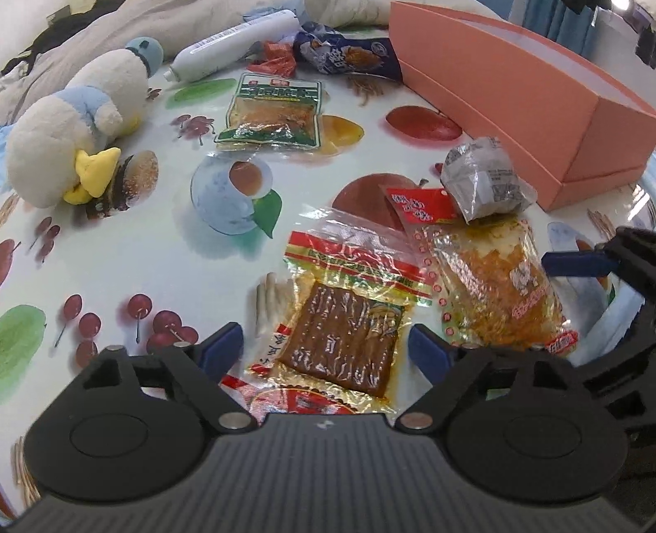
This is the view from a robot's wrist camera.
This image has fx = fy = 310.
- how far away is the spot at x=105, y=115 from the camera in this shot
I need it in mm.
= 197
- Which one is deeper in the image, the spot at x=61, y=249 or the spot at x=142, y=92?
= spot at x=142, y=92
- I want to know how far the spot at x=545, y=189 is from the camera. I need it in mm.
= 216
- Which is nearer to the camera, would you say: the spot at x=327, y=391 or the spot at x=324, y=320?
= spot at x=327, y=391
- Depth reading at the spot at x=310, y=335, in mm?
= 153
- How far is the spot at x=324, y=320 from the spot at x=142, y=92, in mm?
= 328
